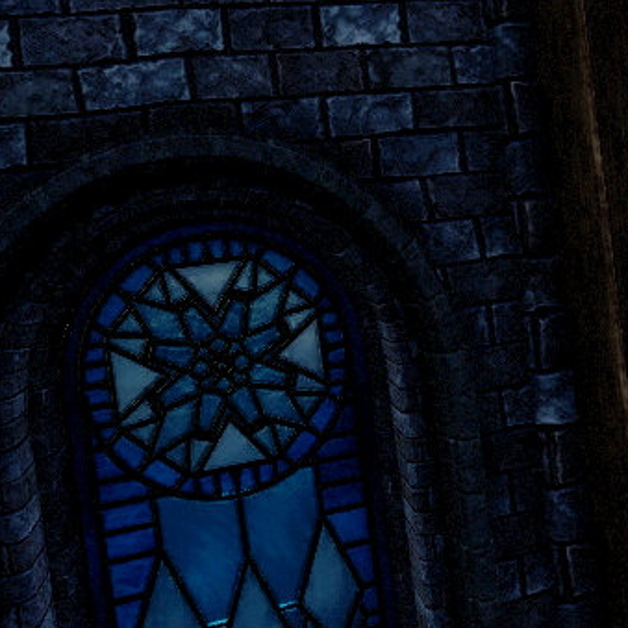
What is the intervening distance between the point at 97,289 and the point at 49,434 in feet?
1.97

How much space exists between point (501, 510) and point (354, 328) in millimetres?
988

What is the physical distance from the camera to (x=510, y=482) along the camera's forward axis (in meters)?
2.53

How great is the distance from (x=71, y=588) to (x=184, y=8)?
233 cm

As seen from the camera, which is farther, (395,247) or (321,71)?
(321,71)

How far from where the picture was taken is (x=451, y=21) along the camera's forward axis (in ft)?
7.50

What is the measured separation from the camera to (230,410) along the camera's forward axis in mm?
2733

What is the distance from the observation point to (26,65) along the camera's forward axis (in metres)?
2.09

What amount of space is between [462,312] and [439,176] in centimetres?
56

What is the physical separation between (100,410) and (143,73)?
140 centimetres

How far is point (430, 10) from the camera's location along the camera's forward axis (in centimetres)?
227

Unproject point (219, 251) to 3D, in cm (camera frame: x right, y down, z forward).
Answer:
(-41, -29, 265)

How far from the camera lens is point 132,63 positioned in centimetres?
214

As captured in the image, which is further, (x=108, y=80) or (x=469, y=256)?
(x=469, y=256)

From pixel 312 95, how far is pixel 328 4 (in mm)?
367

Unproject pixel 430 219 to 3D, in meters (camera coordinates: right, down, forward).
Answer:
(0.48, -0.39, 2.36)

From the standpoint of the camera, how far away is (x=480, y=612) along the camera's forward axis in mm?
2266

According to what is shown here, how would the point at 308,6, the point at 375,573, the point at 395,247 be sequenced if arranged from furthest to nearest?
the point at 375,573 → the point at 308,6 → the point at 395,247

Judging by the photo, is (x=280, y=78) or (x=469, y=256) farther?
(x=469, y=256)

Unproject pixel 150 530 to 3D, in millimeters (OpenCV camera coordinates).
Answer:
(-686, 912, 2739)

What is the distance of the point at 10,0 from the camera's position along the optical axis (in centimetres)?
206

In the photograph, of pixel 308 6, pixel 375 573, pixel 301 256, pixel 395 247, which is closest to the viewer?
pixel 395 247

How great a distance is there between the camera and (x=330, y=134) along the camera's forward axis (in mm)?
2267
